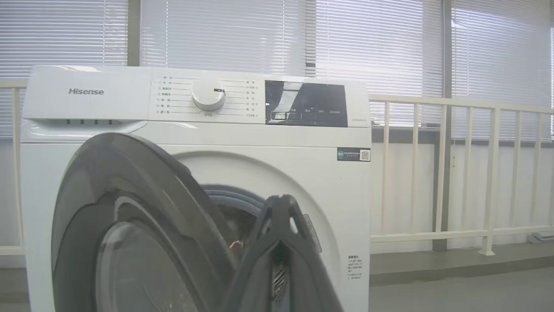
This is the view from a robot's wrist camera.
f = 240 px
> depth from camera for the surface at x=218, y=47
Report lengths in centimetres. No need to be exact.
Close to 140 cm.
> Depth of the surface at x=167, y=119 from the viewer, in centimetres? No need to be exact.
Roughly 41 cm.
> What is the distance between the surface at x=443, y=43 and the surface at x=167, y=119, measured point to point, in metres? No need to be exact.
Just about 1.80 m.
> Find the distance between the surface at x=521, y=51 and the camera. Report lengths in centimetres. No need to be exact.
The camera is 156 cm from the surface at x=521, y=51.
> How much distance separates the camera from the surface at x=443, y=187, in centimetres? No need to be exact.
145 cm from the camera.
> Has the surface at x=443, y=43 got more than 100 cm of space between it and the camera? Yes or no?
Yes
